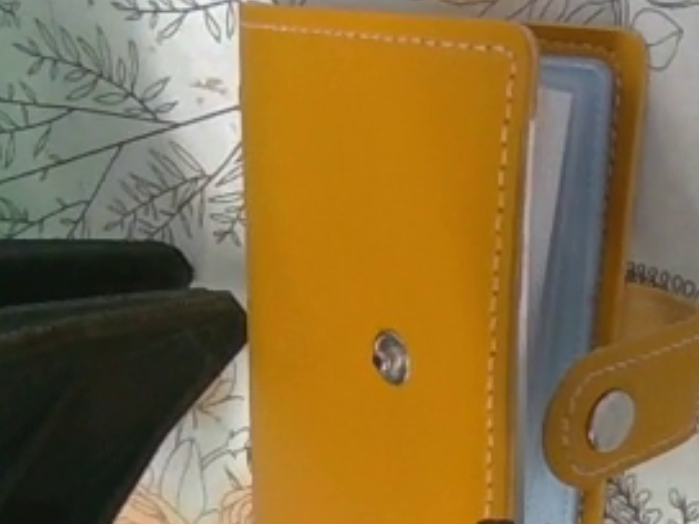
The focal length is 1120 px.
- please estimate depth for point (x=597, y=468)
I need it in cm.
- ~16.0 cm.
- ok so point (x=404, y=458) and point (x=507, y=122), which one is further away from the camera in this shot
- Point (x=404, y=458).
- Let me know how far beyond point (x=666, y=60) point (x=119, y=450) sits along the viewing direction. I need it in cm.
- ~2.9 cm.
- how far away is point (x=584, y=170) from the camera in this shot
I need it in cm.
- ~16.1 cm.
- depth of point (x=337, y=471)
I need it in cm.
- ~19.7 cm.
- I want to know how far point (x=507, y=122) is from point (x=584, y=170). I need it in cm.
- ~1.6 cm.
